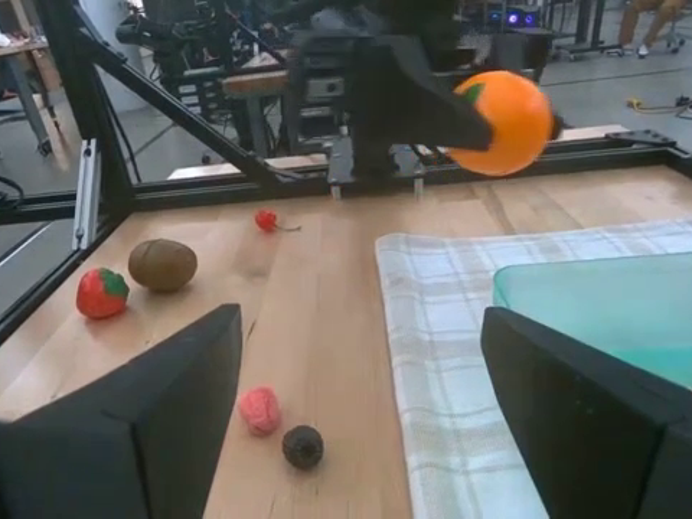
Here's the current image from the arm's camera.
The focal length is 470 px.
I'm aiming for the orange at (x=505, y=95): left or right from here?

Right

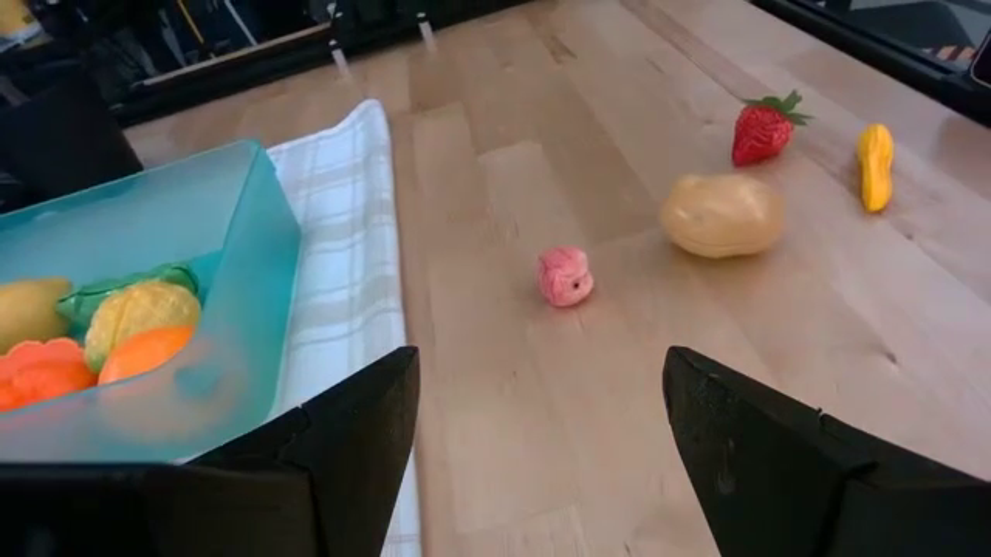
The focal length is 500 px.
I'm aiming for the red strawberry at (x=768, y=118): left or right from here?

Right

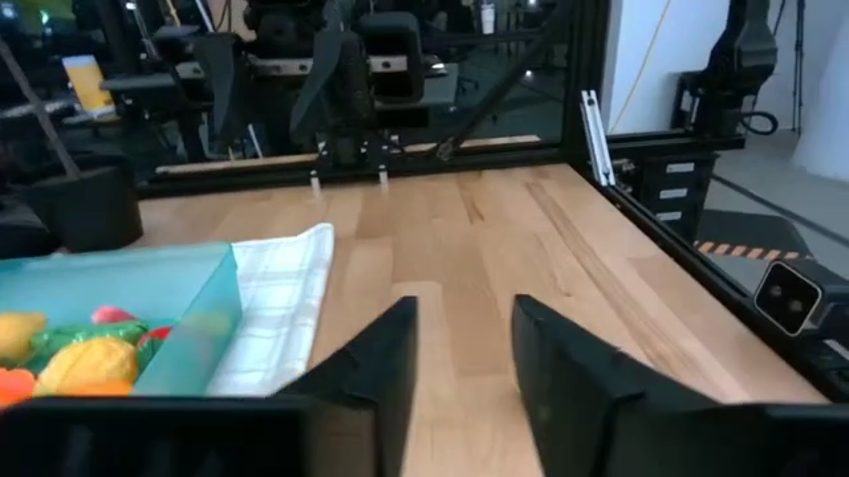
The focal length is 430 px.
I'm aiming for the teal tupperware at (x=173, y=284): left or right from here?

Left

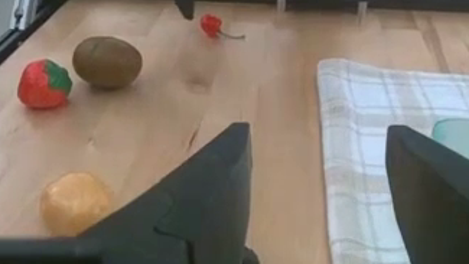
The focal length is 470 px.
I'm aiming for the kiwi at (x=107, y=58): left or right from here?

Left

